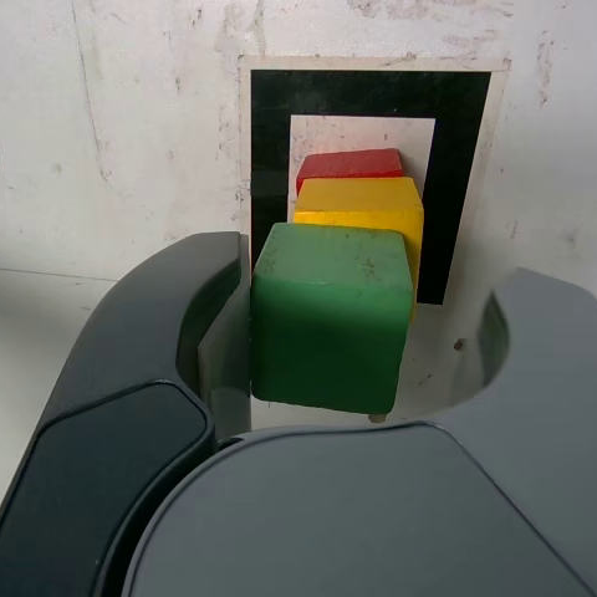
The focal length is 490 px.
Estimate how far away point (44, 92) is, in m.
0.233
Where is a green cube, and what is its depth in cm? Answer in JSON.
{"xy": [330, 319], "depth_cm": 11.6}
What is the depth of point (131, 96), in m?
0.224
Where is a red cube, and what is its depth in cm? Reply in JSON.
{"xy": [350, 162], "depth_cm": 19.6}
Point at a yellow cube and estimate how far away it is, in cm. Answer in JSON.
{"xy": [365, 198], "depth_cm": 15.7}
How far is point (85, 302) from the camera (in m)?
0.289
